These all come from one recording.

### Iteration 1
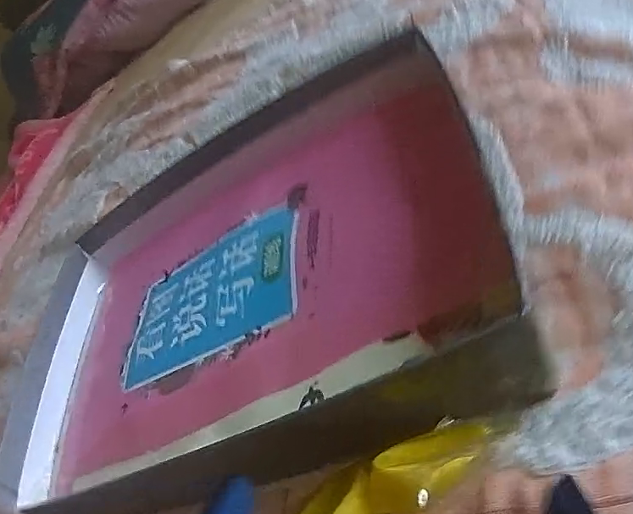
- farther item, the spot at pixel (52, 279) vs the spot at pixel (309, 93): the spot at pixel (52, 279)

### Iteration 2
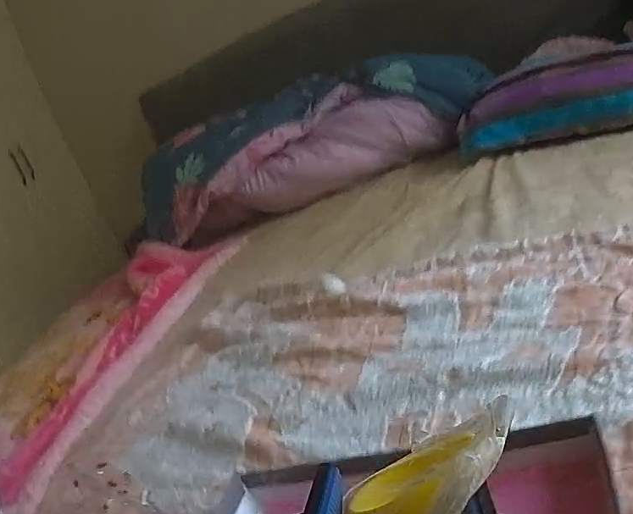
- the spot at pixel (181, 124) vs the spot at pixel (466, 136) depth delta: 124.3 cm
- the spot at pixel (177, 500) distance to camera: 48.1 cm

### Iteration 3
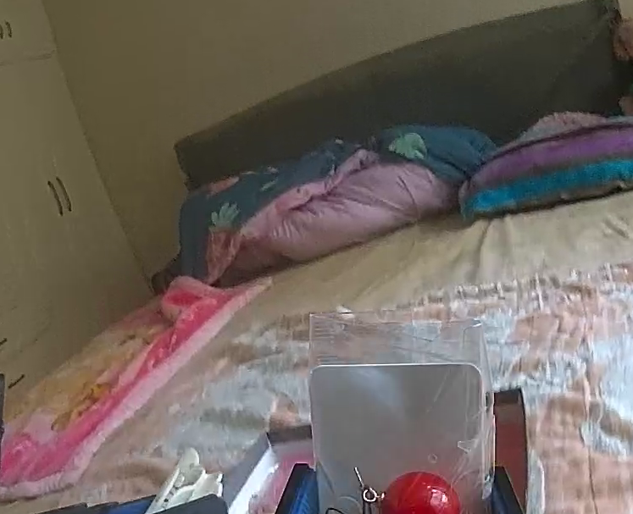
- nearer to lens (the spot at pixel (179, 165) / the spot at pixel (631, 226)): the spot at pixel (631, 226)
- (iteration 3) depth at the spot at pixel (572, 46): 180.0 cm

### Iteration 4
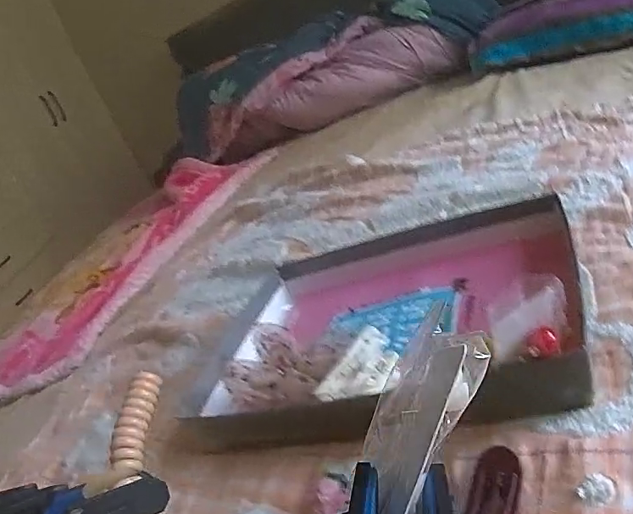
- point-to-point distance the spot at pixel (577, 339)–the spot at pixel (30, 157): 288.3 cm
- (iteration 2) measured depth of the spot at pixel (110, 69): 254.1 cm

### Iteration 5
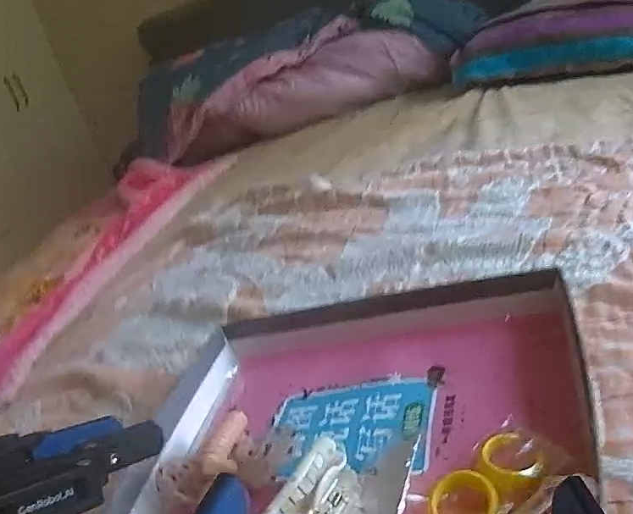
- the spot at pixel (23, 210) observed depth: 244.7 cm
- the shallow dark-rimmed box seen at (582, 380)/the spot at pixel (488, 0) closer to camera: the shallow dark-rimmed box seen at (582, 380)
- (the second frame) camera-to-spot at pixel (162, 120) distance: 239.5 cm

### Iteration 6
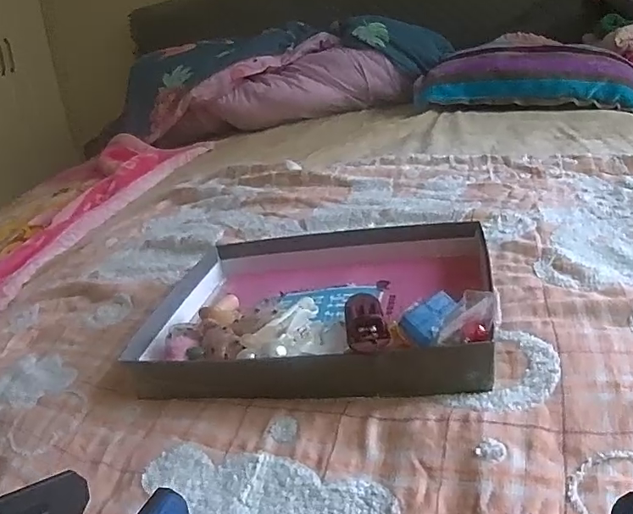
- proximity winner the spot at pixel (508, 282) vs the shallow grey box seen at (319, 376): the shallow grey box seen at (319, 376)
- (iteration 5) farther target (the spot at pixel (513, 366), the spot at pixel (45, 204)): the spot at pixel (45, 204)
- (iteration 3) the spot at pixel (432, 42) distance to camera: 211.5 cm
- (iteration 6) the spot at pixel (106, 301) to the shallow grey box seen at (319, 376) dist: 37.1 cm
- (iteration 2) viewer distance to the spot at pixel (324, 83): 147.8 cm
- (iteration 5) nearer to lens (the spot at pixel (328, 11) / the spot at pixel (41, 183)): the spot at pixel (328, 11)
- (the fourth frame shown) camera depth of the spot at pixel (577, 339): 29.5 cm
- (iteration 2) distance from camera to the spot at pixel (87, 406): 80.7 cm
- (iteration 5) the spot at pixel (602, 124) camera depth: 71.0 cm
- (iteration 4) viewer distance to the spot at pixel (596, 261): 37.2 cm
